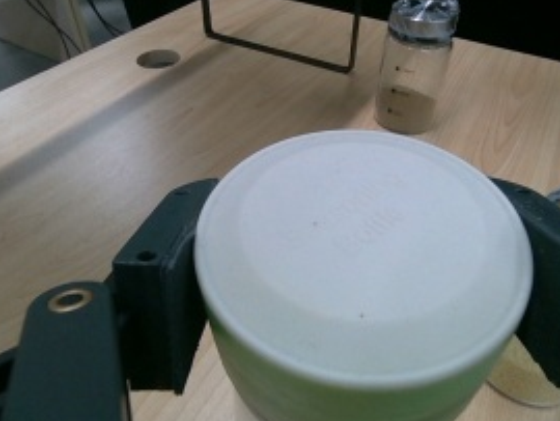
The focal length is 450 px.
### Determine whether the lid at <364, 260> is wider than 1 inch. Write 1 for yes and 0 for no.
1

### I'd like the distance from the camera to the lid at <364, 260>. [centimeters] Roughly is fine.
I'd say 8 centimeters.

